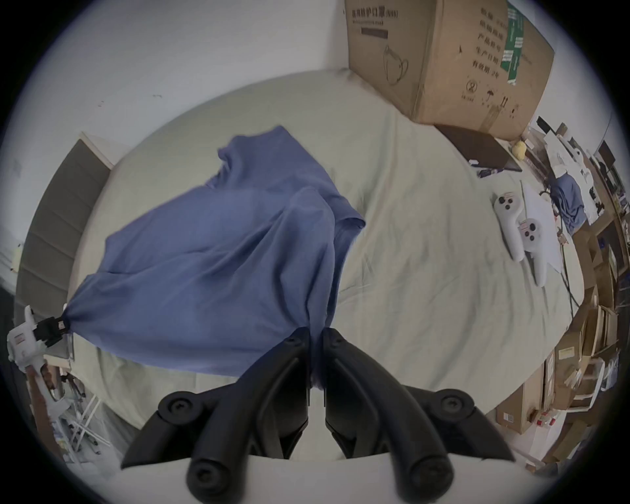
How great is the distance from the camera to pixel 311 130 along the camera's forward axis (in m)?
0.348

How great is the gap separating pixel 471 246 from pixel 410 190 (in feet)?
0.436

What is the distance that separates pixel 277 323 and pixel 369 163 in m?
0.288

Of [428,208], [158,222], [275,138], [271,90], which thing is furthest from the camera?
[271,90]

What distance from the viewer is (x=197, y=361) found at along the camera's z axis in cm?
18.8

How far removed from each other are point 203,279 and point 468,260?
384 millimetres

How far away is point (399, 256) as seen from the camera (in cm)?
23.0

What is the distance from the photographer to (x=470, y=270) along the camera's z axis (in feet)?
0.692

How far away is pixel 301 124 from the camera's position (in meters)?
0.361

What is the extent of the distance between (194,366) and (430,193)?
0.438 metres

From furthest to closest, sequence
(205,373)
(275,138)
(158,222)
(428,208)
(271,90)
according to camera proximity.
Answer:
1. (271,90)
2. (275,138)
3. (158,222)
4. (428,208)
5. (205,373)

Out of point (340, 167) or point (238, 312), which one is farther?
point (340, 167)

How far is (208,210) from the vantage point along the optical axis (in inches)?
10.65

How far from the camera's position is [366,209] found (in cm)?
25.7

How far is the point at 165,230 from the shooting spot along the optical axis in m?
0.274

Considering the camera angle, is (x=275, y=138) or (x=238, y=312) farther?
(x=275, y=138)

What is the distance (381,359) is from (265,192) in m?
0.276

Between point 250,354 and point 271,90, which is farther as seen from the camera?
point 271,90

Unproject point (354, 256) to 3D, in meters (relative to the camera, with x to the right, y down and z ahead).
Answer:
(0.051, 0.005, 0.234)

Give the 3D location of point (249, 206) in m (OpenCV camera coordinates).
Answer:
(-0.096, -0.068, 0.262)

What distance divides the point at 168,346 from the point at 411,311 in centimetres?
34.2

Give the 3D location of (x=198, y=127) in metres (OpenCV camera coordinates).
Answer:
(-0.392, -0.423, 0.457)

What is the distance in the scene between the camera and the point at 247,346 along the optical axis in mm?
195
